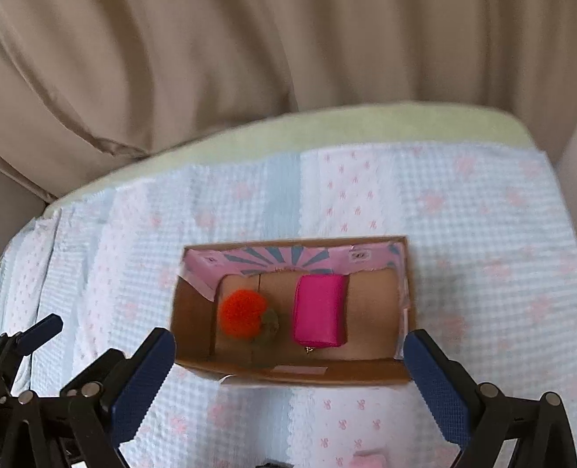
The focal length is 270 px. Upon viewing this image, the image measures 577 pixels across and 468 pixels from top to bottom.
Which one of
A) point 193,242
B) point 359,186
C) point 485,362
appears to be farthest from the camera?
point 193,242

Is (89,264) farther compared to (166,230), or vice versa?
(89,264)

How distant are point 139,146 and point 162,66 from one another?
0.871 ft

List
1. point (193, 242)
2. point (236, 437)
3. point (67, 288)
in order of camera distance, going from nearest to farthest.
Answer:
point (236, 437) → point (193, 242) → point (67, 288)

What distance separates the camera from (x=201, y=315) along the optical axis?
15.66 inches

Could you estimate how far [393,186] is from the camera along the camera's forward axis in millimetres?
448

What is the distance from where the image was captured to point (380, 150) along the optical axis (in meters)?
0.48

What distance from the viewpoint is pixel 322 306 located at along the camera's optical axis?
350 mm

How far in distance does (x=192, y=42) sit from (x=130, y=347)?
662 mm

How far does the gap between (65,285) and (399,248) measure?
89.8 cm

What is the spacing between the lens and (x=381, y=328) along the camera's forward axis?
34.7cm

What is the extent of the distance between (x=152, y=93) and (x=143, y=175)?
0.24 metres

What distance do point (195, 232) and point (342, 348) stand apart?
0.35 meters

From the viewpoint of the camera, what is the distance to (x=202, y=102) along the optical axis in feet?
1.95

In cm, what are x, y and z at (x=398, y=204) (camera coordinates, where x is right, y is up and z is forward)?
(18.5, 5.2, 43.0)

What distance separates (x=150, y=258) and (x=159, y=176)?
0.24 meters

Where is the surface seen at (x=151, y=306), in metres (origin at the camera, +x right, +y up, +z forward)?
(-0.277, -0.142, 0.487)

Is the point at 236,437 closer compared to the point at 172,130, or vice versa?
the point at 236,437

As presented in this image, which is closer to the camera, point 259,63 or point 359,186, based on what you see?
point 359,186

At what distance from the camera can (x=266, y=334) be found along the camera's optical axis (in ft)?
1.21

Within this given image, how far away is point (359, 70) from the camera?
0.53 m

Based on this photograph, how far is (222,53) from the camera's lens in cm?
49.8

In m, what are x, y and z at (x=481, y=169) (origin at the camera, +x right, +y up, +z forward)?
(0.360, 0.128, 0.406)
